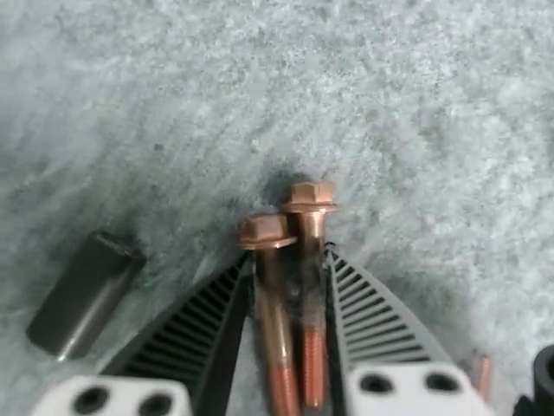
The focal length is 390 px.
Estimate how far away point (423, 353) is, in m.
0.079
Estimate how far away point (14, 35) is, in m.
0.114
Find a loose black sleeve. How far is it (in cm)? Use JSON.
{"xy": [81, 295], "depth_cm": 10.5}
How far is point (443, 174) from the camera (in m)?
0.137
